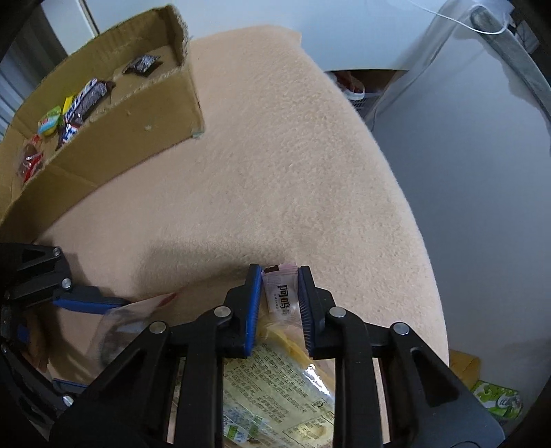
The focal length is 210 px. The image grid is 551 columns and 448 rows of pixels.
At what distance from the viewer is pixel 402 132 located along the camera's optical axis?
0.509 meters

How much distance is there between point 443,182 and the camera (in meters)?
0.427

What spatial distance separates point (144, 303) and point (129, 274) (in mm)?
24

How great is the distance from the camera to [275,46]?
18.0 cm

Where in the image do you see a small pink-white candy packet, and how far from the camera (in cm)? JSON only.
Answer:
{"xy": [281, 293], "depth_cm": 11.7}

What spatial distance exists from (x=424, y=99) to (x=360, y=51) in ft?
0.750

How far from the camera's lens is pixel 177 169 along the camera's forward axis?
5.57 inches

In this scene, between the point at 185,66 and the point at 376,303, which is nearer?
the point at 185,66

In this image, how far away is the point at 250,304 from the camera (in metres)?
0.086

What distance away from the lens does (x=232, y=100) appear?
0.517 ft

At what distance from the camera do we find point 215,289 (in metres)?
0.127

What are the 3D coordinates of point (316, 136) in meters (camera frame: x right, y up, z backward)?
(0.031, 0.063, -0.154)

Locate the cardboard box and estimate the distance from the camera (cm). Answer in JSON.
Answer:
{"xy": [144, 114], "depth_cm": 9.8}

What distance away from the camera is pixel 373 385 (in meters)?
0.043

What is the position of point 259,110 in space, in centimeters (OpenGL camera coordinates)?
(-1.4, 8.8, -15.7)

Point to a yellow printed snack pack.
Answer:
(275, 385)

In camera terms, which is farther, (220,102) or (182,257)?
(220,102)

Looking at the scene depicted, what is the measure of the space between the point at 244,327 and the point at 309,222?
0.277ft

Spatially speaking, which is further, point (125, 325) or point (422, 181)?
point (422, 181)

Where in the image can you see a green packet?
(499,403)

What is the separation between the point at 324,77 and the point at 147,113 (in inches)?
6.60

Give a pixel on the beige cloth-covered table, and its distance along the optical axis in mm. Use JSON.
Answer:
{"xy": [275, 155], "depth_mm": 149}
